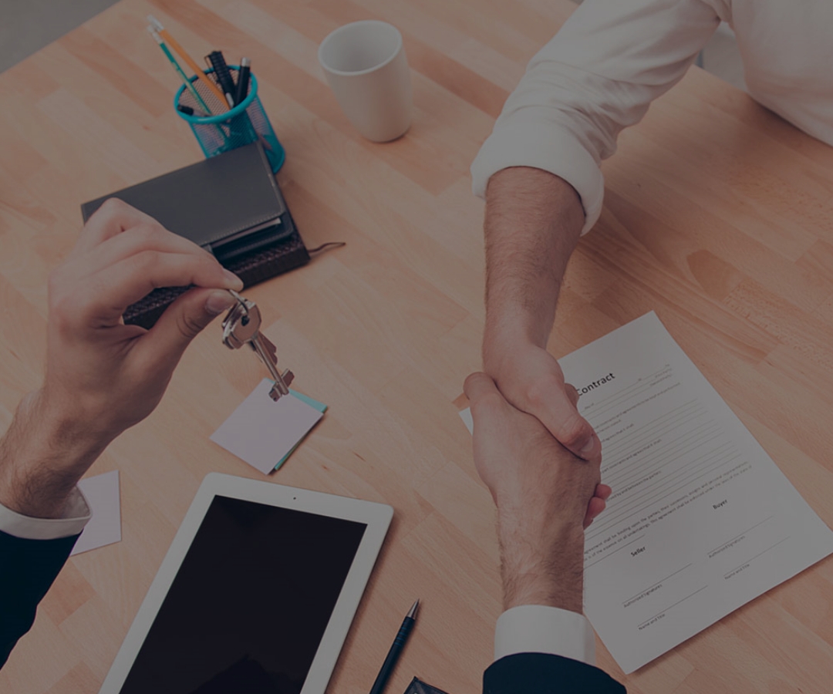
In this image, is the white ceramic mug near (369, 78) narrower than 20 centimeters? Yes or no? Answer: yes
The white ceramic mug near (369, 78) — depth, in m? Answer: ~0.978 meters
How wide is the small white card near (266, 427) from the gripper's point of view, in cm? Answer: ~8.5 centimeters
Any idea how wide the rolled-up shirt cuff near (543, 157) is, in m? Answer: ~0.110 meters
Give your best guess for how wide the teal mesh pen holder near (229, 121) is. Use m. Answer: ~0.092 meters
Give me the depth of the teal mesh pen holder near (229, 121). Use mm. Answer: ~1017 millimeters
